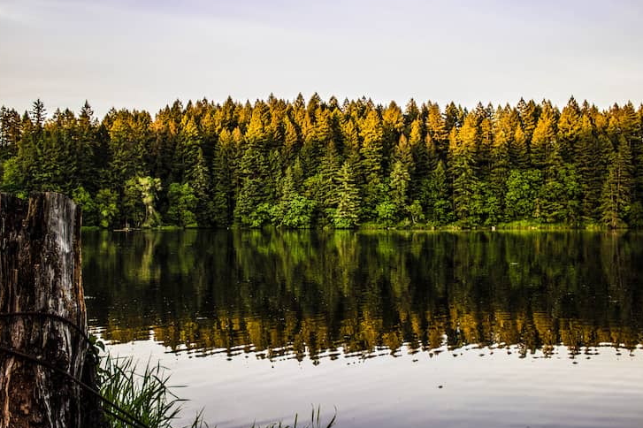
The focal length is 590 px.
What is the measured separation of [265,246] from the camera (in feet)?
153

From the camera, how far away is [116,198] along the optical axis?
234 feet

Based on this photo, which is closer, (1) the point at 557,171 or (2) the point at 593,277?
(2) the point at 593,277

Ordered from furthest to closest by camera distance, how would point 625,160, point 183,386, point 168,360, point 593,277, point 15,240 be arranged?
point 625,160
point 593,277
point 168,360
point 183,386
point 15,240

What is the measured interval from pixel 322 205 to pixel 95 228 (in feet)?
92.6

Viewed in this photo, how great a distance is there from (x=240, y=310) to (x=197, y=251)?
22.9 meters

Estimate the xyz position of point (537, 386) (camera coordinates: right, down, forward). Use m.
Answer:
(4.08, 3.27, 11.21)

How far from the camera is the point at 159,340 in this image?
14756 millimetres

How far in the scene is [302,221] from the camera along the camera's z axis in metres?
76.3

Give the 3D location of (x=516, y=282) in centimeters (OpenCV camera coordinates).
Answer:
(831, 291, 2515)

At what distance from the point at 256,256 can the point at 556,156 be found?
5152 cm

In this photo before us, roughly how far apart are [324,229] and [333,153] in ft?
33.8

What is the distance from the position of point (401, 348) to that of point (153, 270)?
1888cm

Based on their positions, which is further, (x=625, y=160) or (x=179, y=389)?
(x=625, y=160)

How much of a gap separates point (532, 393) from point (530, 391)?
0.09 meters

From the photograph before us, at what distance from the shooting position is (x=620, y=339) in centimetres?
1503

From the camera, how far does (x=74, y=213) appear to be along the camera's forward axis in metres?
3.64

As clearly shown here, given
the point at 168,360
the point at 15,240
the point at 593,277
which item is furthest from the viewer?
the point at 593,277

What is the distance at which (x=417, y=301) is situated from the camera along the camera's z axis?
2086 centimetres

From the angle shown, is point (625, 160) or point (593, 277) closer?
point (593, 277)

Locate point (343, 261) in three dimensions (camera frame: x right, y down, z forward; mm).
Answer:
(1283, 2750, 34214)

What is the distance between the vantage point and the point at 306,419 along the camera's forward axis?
9.53 m

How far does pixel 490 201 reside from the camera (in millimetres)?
74773
